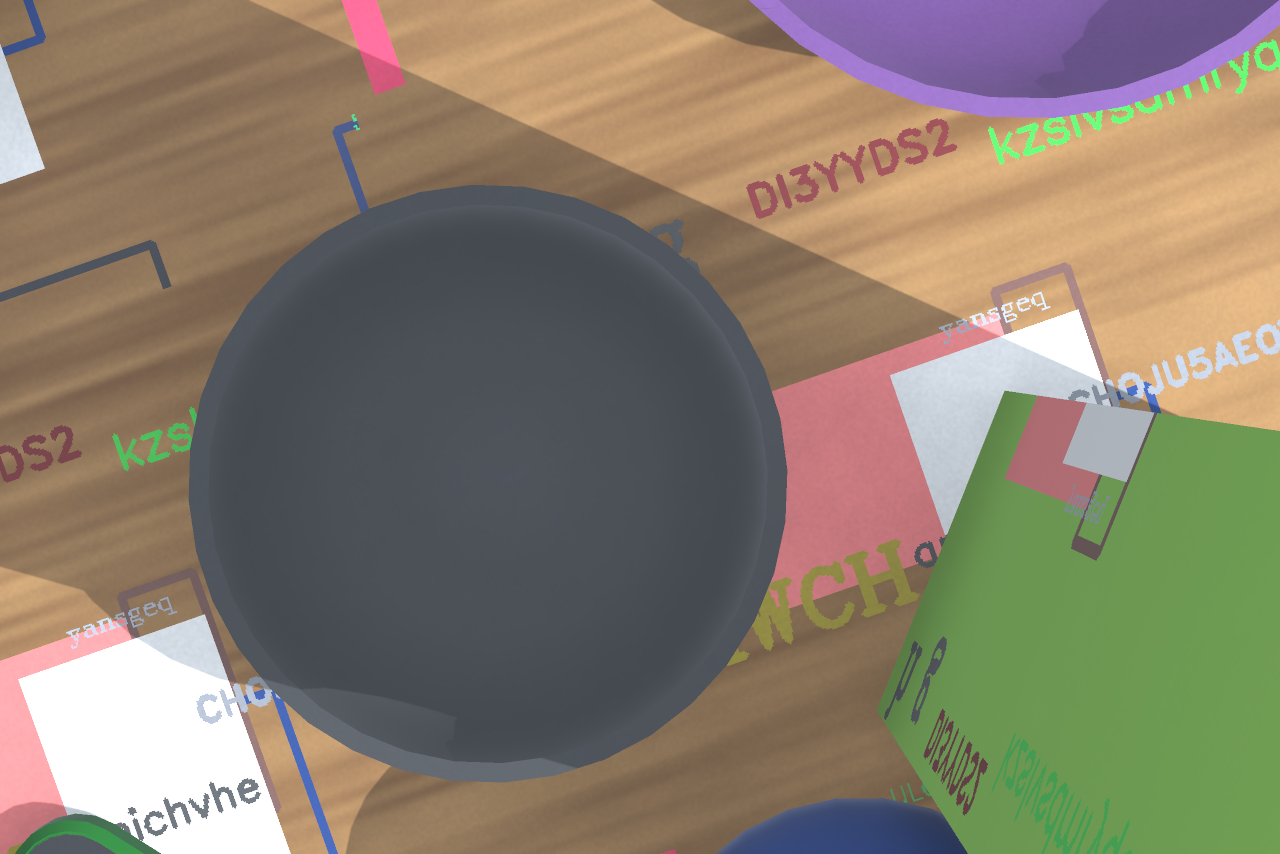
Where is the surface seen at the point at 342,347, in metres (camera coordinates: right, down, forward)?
(-0.048, -0.013, 0.364)

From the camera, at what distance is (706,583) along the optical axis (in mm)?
359

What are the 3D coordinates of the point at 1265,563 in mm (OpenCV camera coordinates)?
(56, 12, 202)

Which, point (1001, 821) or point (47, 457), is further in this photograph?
point (47, 457)

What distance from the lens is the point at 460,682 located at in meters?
0.365

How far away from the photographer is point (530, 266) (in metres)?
0.362

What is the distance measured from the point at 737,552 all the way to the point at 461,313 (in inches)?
2.36

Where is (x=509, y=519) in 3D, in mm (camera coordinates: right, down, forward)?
(-21, 15, 371)

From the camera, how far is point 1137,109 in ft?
1.223

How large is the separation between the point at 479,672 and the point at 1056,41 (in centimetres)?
13.6

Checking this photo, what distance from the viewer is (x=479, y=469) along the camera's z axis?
37.1 cm

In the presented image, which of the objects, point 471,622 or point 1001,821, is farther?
point 471,622

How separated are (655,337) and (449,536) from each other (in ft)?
0.156

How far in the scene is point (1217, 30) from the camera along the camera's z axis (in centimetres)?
34.9

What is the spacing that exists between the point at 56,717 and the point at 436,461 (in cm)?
7.7

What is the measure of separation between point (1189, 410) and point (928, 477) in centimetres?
4.4

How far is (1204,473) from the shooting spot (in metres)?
0.234

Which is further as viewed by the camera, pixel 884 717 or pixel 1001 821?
pixel 884 717

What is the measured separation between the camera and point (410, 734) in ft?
1.155

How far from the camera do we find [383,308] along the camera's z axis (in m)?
0.364

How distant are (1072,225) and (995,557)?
73mm
